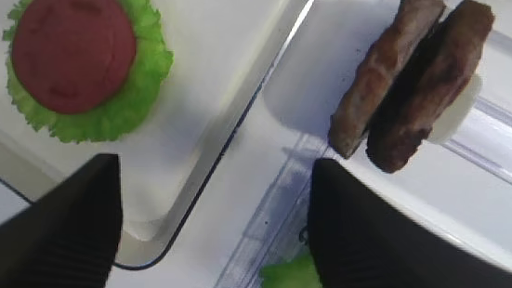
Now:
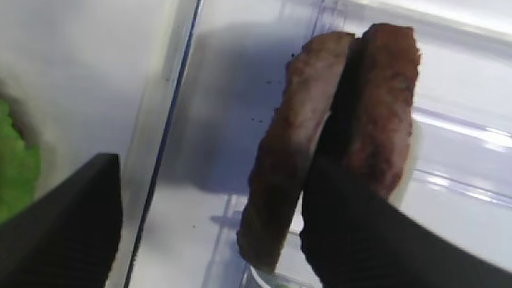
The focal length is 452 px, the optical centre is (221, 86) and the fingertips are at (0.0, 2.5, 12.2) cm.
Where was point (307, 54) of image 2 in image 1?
out of view
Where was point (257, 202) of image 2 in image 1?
[362, 81]
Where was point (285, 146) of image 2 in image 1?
[393, 45]
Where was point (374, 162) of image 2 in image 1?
[450, 70]
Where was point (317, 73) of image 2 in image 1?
[423, 6]
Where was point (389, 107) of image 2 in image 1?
[469, 38]
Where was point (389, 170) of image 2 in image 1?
[461, 76]
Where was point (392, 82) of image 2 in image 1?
[474, 25]
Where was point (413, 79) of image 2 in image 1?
[488, 27]
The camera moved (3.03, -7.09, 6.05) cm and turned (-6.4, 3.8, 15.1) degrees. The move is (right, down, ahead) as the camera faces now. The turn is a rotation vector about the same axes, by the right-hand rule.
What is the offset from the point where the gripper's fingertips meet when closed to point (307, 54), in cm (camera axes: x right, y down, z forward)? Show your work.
Match in image 1: out of view, so can't triangulate
Depth ≈ 13.8 cm
Right of the camera = (x - centre x) * depth / focal length = (307 - 221) * 13.8 / 452 = 2.6 cm
Down from the camera = (y - centre y) * depth / focal length = (54 - 86) * 13.8 / 452 = -1.0 cm
Offset = (right, down, depth) - fingertips = (2.6, -1.0, 13.8) - (0.0, 2.5, 12.2) = (2.6, -3.5, 1.6) cm
Between the fingers? no
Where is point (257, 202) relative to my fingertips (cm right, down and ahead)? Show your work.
Match in image 1: (362, 81)
Lens distortion: small
Without the rotation = (362, 81) rotated by (6.4, -3.8, -15.1) degrees = (319, -1)
Parallax in y = -1 - 202 = -203 px
Pixels from centre = -1 - 86 = -87 px
Depth = (focal length * move down - pixels from centre * move ahead) / parallax = (452 * (-7.09) - (-87) * 6.05) / (-203) = (-3204.68 - (-526.35)) / (-203) = -2678.33 / (-203) = 13.2 cm
Right of the camera = (x - centre x) * depth / focal length = (257 - 221) * 13.2 / 452 = 1.1 cm
Down from the camera = (y - centre y) * depth / focal length = (202 - 86) * 13.2 / 452 = 3.4 cm
Offset = (right, down, depth) - fingertips = (1.1, 3.4, 13.2) - (0.0, 2.5, 12.2) = (1.1, 0.9, 1.0) cm
Between the fingers? maybe
